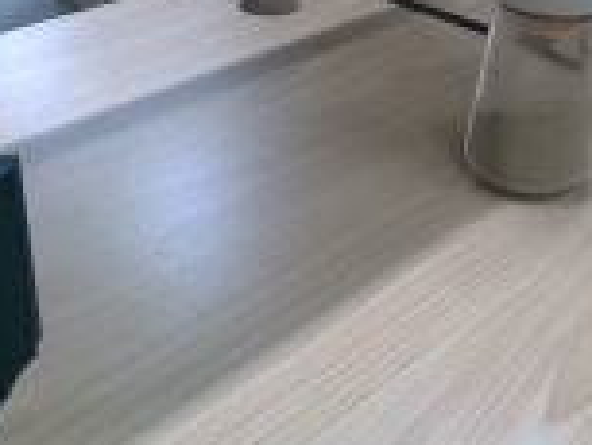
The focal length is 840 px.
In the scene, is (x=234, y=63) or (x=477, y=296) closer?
(x=477, y=296)

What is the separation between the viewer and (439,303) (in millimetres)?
400

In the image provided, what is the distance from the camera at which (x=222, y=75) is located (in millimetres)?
612

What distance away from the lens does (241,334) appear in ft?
1.25

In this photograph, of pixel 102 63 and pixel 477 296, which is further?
pixel 102 63

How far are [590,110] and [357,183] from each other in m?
0.14

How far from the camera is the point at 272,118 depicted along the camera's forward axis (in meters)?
0.56

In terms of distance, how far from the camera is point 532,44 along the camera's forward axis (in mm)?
437

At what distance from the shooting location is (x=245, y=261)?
0.43 meters

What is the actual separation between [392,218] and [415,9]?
322 mm

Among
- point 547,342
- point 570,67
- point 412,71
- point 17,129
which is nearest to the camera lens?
point 547,342

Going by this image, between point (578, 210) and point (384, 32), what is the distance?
275mm

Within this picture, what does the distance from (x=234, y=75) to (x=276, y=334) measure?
28.1cm

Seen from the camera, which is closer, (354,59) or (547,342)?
(547,342)

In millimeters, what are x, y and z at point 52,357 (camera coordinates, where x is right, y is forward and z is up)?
(-103, 370, -57)

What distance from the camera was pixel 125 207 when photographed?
469mm

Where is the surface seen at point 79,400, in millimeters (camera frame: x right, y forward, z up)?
(-87, 351, -71)

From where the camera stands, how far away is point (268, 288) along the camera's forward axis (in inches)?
16.12

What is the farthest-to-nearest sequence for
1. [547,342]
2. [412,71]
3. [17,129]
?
[412,71] > [17,129] > [547,342]

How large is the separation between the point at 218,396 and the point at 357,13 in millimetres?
455

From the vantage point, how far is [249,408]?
0.35 m

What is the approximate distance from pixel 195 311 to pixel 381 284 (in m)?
0.09

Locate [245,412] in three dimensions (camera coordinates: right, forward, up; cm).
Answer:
(-2.0, 34.5, -7.4)
